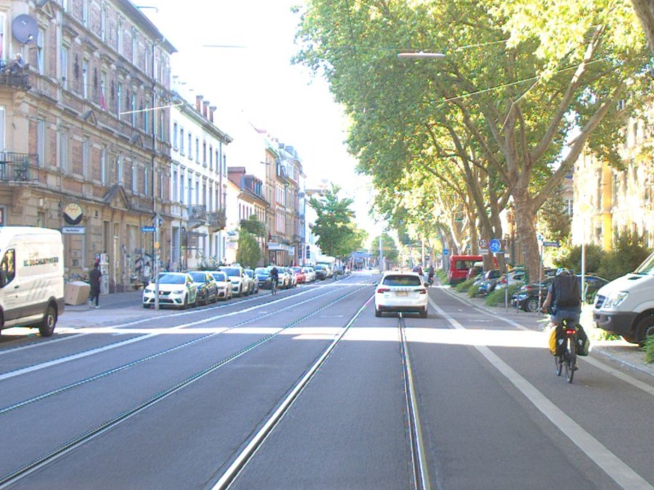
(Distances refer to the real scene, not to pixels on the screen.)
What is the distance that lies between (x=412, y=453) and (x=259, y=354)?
417 inches

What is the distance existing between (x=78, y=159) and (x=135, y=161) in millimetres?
11636

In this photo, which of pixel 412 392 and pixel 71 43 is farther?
pixel 71 43

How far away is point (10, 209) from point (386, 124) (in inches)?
639

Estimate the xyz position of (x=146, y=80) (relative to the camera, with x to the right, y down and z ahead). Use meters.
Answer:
(-10.74, -9.40, 64.20)

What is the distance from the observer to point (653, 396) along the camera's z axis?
45.0ft

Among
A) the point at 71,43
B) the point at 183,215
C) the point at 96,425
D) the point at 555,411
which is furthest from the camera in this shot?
the point at 183,215

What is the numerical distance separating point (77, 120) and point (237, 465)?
4370 cm

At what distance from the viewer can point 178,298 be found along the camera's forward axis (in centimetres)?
4353

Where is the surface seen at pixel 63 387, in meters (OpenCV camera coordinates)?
(-3.46, 1.80, 14.16)

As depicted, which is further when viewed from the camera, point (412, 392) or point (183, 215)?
point (183, 215)

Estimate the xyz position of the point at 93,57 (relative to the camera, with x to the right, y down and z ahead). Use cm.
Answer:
(-1143, -879, 5292)

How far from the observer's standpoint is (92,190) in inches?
2071

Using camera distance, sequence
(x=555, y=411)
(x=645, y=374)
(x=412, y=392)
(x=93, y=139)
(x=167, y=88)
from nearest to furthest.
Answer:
1. (x=555, y=411)
2. (x=412, y=392)
3. (x=645, y=374)
4. (x=93, y=139)
5. (x=167, y=88)

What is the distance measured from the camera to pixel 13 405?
12337 mm

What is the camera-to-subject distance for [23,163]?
43.1 metres

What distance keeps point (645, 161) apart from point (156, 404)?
192 ft

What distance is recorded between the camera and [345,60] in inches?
1665

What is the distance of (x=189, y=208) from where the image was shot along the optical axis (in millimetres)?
77540

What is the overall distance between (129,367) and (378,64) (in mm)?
24671

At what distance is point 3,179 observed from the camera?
42725 mm

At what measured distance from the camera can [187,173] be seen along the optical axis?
77.4 m

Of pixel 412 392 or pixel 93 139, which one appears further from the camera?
pixel 93 139
